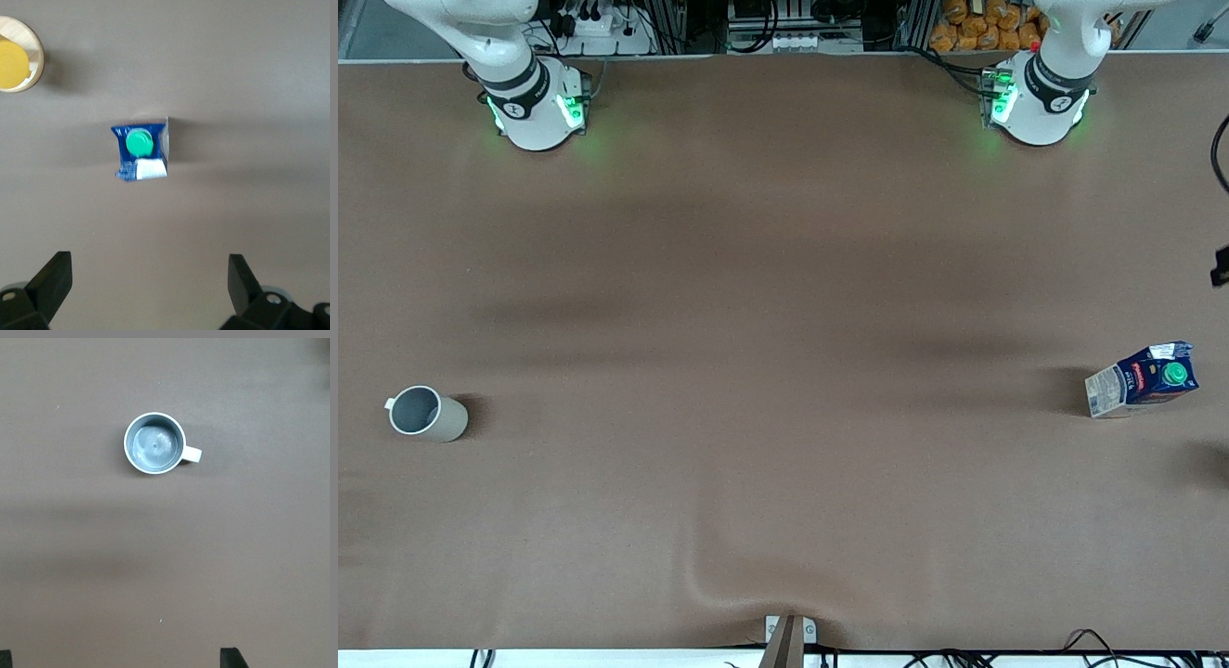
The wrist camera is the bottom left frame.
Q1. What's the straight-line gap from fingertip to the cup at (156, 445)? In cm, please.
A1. Approx. 43.5 cm.

